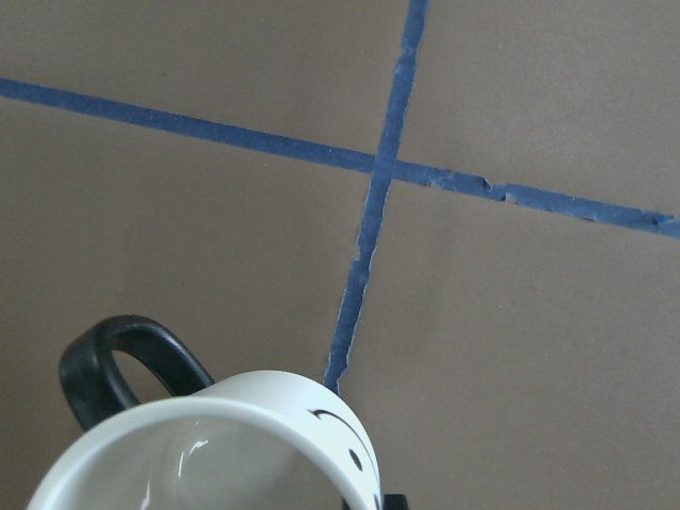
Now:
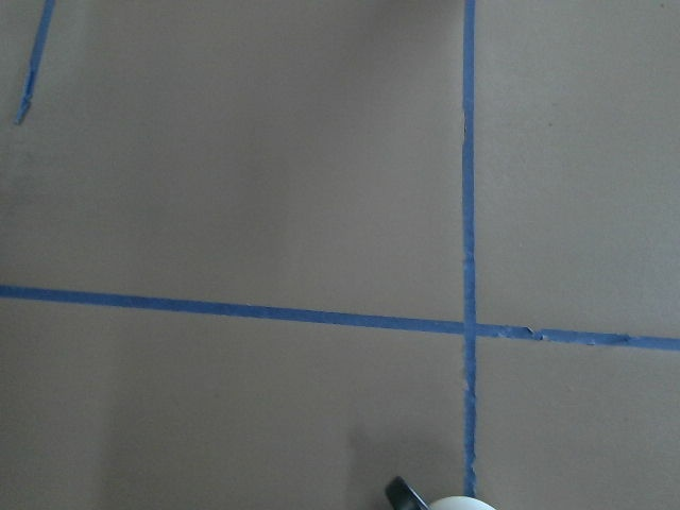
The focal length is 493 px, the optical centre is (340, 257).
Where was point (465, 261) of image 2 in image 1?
[399, 59]
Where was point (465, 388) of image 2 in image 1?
[355, 258]
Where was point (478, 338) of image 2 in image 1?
[395, 183]
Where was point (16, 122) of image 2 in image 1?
out of view
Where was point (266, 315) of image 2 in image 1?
[65, 103]
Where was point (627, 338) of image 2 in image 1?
[658, 219]
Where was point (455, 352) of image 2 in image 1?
[351, 200]
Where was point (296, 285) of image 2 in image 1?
[121, 64]
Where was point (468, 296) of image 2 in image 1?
[391, 115]
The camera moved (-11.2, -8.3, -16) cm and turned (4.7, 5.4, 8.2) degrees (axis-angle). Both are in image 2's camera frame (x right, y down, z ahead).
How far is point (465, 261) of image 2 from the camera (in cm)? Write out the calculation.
In image 1: (399, 59)
Lens distortion: small
Corrected for the turn = (399, 59) rotated by (-4.7, -5.4, -8.2) degrees = (326, 102)
Disparity in y = 102 - 261 = -159 px
Pixels from centre = 102 - 257 = -155 px
Depth = (focal length * move down - pixels from centre * move ahead) / disparity = (493 * (-8.3) - (-155) * (-16)) / (-159) = (-4091.9 - 2480) / (-159) = -6571.9 / (-159) = 41.3 cm
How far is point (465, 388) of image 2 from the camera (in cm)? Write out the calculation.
In image 1: (355, 258)
Lens distortion: small
Corrected for the turn = (355, 258) rotated by (-4.7, -5.4, -8.2) degrees = (311, 300)
Disparity in x = 311 - 465 = -154 px
Pixels from centre = 311 - 340 = -29 px
Depth = (focal length * move right - pixels from centre * move ahead) / disparity = (493 * (-11.2) - (-29) * (-16)) / (-154) = (-5521.6 - 464) / (-154) = -5985.6 / (-154) = 38.9 cm
